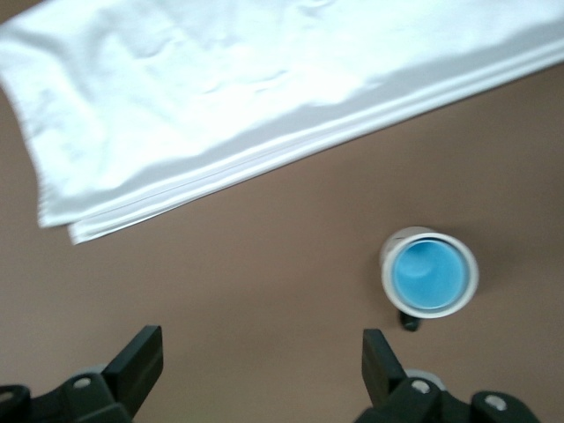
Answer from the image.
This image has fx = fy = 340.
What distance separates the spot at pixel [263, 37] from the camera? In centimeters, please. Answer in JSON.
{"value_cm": 45.5}
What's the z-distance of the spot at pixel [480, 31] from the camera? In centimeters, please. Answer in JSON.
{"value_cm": 40.2}
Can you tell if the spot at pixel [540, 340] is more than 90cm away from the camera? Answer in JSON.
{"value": false}
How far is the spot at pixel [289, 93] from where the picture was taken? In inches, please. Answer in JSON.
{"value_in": 17.8}
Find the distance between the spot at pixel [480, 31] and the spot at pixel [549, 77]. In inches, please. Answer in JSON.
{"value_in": 3.8}
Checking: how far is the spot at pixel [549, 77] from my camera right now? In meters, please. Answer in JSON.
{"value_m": 0.397}
